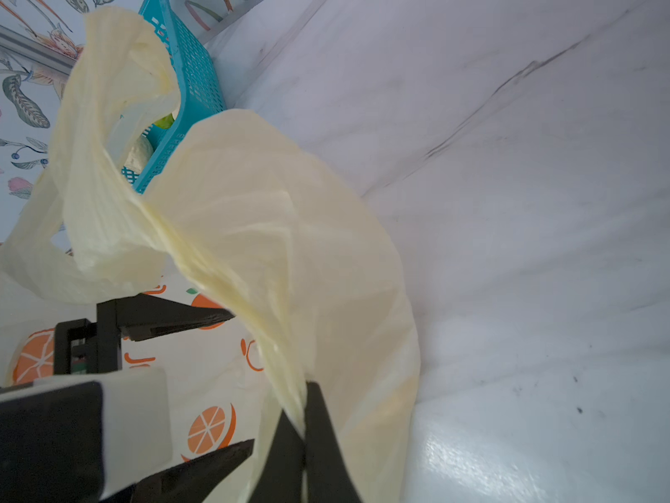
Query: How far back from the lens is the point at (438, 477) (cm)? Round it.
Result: 25 cm
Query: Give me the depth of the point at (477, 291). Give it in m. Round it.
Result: 0.24 m
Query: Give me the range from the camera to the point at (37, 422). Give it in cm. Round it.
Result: 6 cm
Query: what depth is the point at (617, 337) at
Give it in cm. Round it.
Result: 20 cm
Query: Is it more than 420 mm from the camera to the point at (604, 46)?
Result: nope
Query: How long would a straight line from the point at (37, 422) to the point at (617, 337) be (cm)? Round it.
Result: 28 cm
